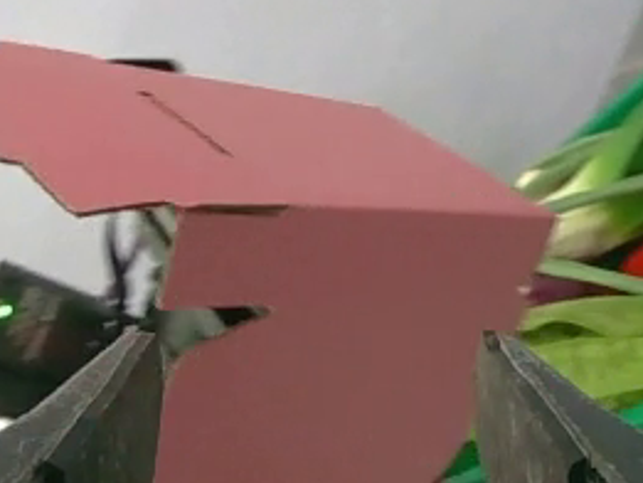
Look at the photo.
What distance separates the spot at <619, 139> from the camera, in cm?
57.2 cm
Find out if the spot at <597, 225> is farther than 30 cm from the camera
yes
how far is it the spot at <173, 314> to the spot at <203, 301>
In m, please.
0.016 m
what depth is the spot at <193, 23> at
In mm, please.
836 mm
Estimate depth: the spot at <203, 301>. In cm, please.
19.8 cm
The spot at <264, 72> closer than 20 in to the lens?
no
